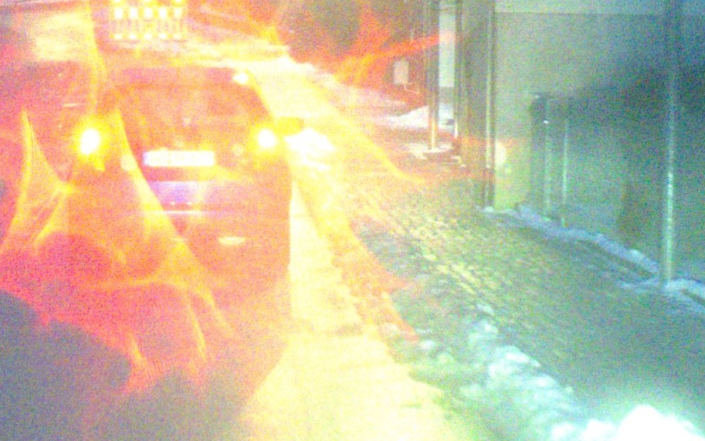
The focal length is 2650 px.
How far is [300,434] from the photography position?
11297 millimetres

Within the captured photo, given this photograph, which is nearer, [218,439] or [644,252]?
[218,439]

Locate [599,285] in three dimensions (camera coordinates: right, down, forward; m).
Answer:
(1.53, 0.40, 16.56)

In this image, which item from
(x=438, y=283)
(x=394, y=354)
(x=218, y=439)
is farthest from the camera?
(x=438, y=283)

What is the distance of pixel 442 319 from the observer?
15.7 meters

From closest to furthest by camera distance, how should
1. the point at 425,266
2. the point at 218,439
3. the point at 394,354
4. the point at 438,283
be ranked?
the point at 218,439, the point at 394,354, the point at 438,283, the point at 425,266

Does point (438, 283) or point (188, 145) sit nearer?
point (438, 283)

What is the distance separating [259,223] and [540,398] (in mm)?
7690

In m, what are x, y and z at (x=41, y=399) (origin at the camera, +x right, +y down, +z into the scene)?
(-1.42, 0.82, 12.09)

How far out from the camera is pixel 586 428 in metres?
10.2

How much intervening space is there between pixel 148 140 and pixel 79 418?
740 cm

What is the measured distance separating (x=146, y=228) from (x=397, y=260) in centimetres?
194

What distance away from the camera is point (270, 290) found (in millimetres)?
18632

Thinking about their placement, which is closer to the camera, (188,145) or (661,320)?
(661,320)

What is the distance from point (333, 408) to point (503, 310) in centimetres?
337

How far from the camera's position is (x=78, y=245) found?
1885 centimetres

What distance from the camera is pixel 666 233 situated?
18.3 meters

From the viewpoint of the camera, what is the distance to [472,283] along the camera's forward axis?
17.2 metres

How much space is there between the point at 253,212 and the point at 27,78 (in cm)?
186

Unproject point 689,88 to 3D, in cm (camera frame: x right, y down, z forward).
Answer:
(207, -81, 1640)

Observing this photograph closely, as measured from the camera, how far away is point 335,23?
61518 millimetres

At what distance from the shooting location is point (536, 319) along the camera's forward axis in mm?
14740

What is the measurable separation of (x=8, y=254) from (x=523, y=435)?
8358 mm
